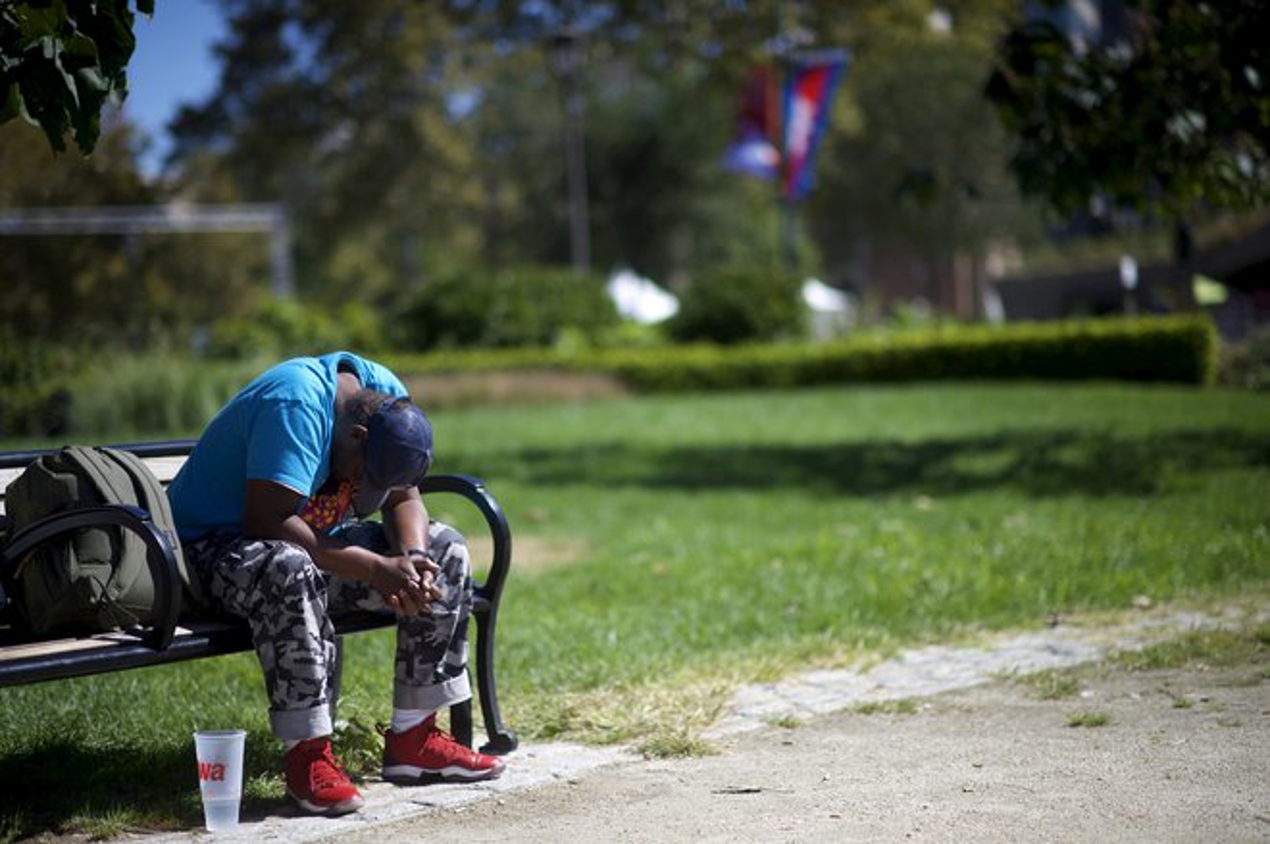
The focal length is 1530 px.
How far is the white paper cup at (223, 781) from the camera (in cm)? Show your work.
Endpoints: (219, 730), (219, 832)
Actual size ≈ 25.3 cm
Size in pixels = 832 − 730 = 102 px
Depth = focal length × actual size ÷ size in pixels = 1530 × 25.3 ÷ 102 = 379.5 cm
